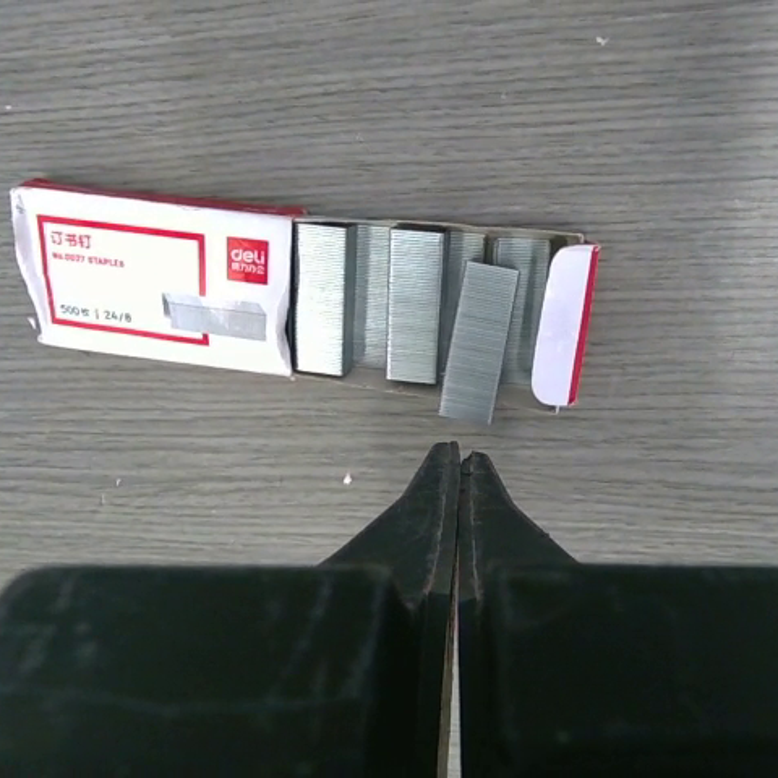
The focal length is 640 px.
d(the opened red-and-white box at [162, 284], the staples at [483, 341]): 7.7 centimetres
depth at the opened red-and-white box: 14.8 centimetres
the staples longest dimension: 3.8 centimetres
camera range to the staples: 14.6 centimetres
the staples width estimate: 1.3 centimetres
